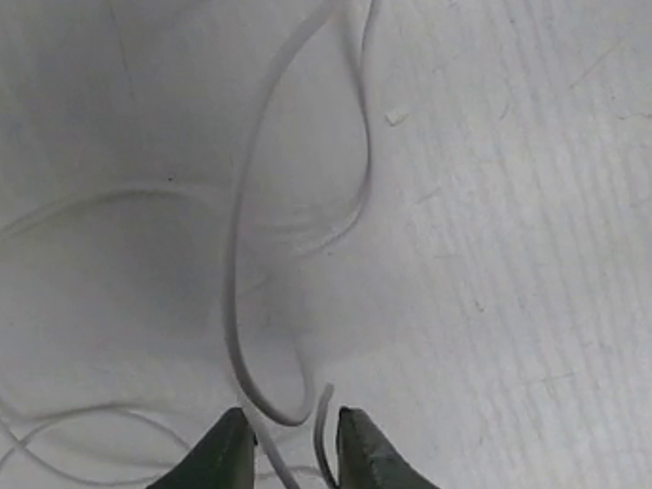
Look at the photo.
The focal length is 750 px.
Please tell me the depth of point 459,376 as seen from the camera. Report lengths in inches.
6.4
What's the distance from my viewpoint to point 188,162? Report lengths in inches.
5.5
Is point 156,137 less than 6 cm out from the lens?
No.
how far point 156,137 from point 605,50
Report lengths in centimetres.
8.1
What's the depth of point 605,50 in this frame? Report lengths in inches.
5.3
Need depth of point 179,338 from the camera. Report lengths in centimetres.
15.6
